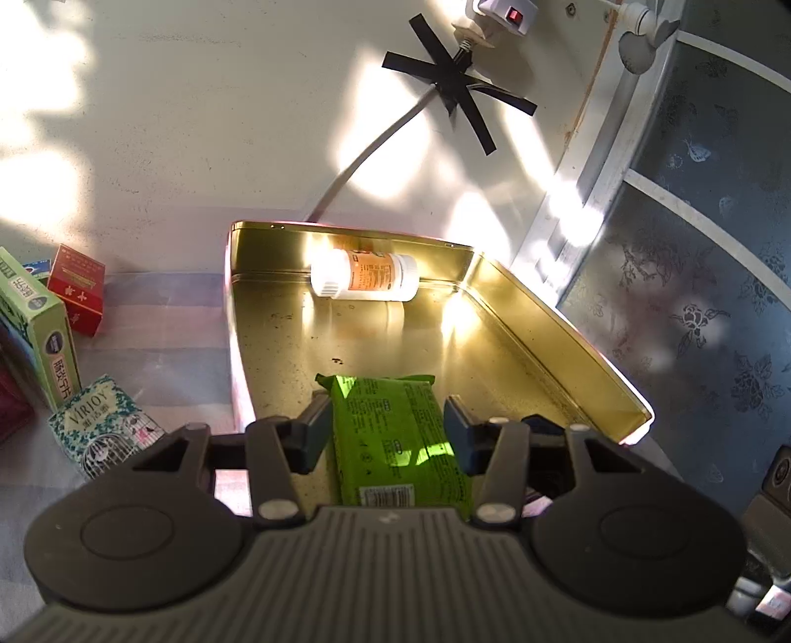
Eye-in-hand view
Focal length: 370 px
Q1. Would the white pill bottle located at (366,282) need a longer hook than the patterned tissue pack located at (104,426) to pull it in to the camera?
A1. yes

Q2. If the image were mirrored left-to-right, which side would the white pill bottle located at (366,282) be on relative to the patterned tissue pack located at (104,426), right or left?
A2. left

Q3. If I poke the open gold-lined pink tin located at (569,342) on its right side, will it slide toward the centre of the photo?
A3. yes

